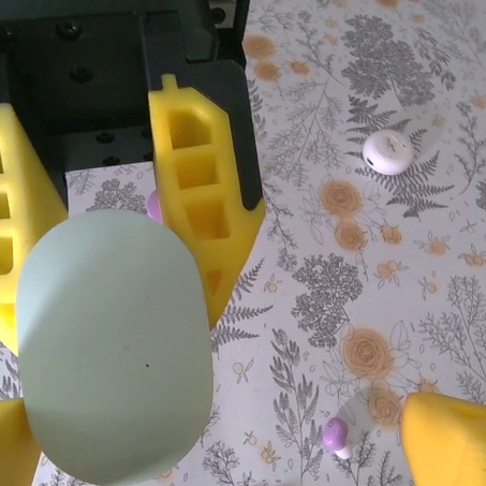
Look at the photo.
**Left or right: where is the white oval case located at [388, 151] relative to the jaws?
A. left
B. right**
B. right

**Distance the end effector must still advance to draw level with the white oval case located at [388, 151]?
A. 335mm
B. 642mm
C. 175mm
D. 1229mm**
A. 335mm

